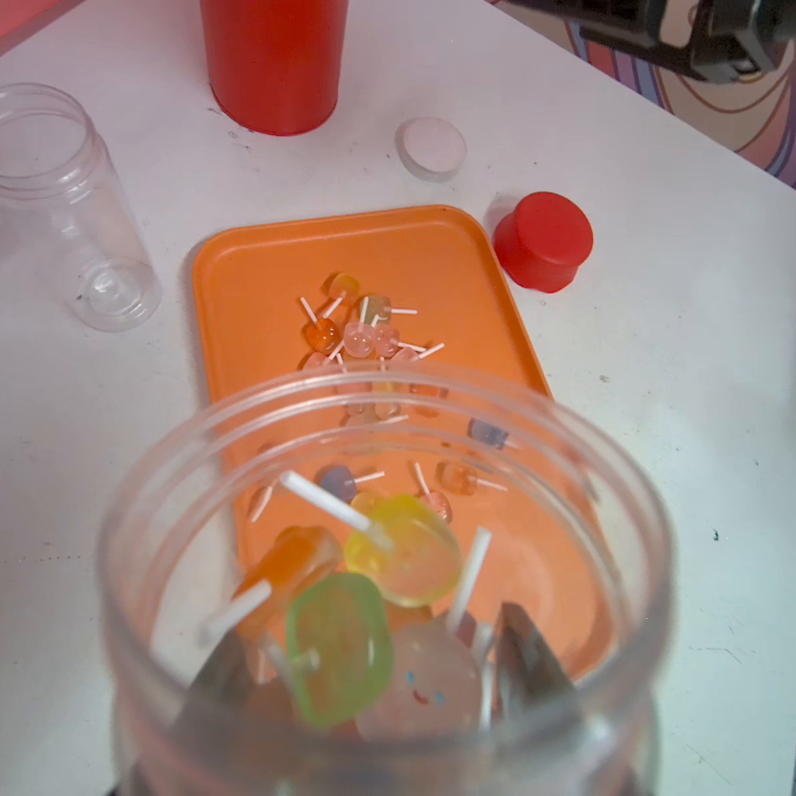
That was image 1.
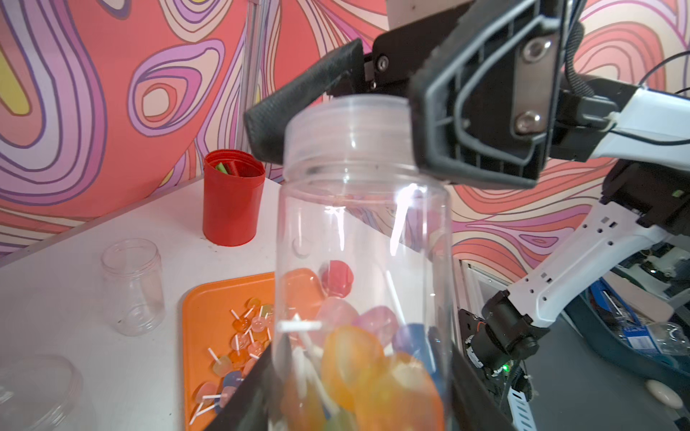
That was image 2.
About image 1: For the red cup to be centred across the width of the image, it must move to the right.
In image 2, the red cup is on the left.
